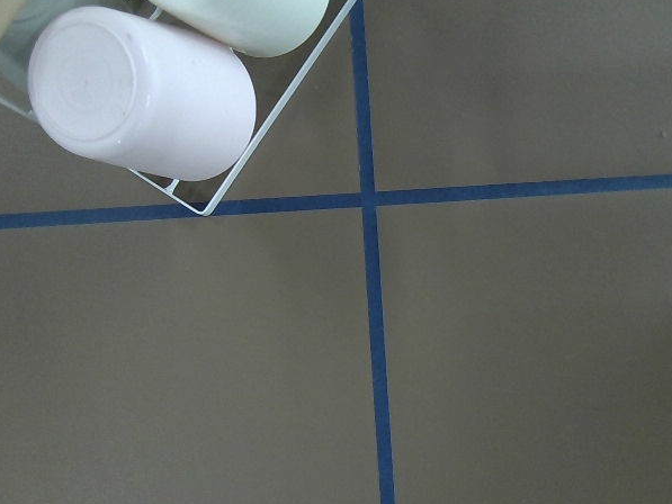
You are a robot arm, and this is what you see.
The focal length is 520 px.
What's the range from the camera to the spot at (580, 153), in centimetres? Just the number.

36

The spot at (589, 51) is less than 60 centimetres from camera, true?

yes

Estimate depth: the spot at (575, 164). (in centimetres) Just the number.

36

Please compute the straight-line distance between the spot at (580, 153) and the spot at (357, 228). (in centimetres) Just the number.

16

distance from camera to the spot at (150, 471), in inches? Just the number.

14

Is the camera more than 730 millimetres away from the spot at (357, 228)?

no

